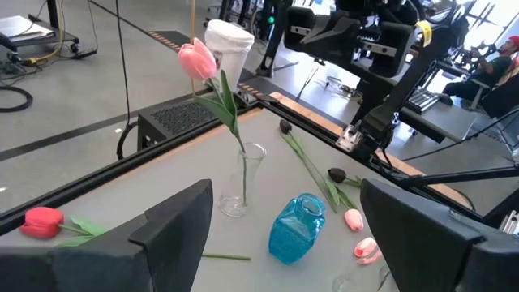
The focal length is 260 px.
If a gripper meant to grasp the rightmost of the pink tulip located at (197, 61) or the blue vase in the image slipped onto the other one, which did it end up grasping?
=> The pink tulip.
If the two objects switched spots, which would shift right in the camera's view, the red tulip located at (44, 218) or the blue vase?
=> The red tulip.
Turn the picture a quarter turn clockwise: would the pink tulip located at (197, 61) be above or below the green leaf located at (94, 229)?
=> Below.
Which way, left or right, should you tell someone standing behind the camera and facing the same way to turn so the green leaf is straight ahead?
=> Left.
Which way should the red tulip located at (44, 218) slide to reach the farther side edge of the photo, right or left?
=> Right.
